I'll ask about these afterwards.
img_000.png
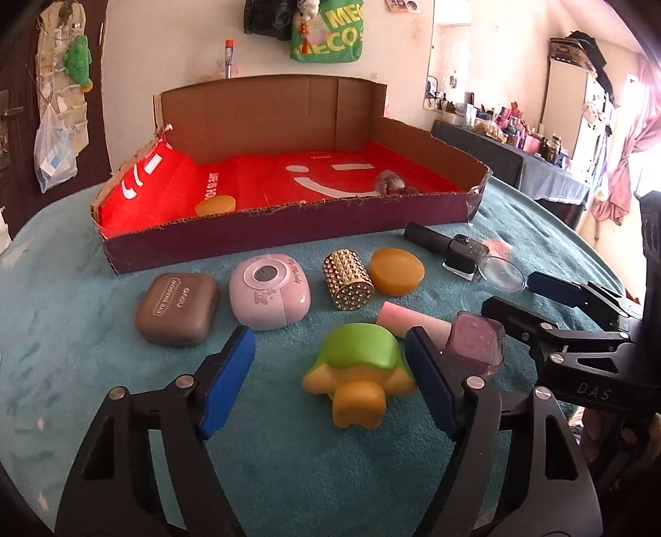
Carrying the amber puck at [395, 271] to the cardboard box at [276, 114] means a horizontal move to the left in the frame.
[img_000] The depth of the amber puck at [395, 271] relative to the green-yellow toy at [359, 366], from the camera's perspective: farther.
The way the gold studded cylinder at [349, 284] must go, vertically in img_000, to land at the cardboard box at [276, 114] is up.
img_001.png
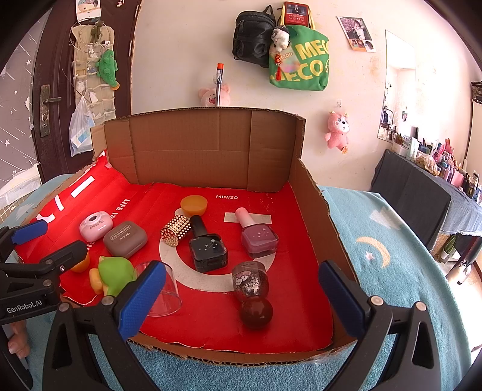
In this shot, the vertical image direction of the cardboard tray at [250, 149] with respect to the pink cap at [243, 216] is up.
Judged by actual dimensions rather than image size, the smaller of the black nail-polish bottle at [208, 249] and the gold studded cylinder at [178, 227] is the gold studded cylinder.
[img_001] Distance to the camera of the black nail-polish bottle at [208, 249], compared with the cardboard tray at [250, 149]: closer.
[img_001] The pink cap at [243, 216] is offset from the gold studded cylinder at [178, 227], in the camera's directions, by 3 in to the right, 0 in up and 1 in forward.
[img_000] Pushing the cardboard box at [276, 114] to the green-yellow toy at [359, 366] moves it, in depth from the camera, closer
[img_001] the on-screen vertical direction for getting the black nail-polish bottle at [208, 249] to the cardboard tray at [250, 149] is up
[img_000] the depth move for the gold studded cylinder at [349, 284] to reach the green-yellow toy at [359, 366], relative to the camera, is closer
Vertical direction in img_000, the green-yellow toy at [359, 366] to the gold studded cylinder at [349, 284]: up.
